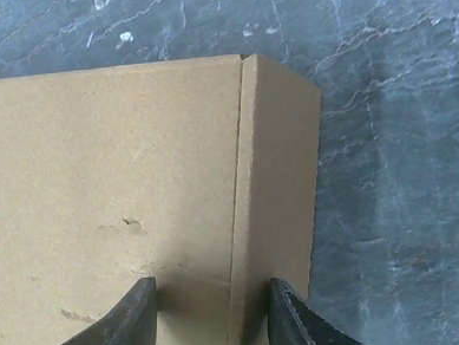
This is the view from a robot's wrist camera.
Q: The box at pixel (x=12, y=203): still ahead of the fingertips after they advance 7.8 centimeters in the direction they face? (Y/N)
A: N
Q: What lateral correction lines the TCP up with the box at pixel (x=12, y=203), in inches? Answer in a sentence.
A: The sideways correction needed to align the end effector with the box at pixel (x=12, y=203) is 3.0 inches left.
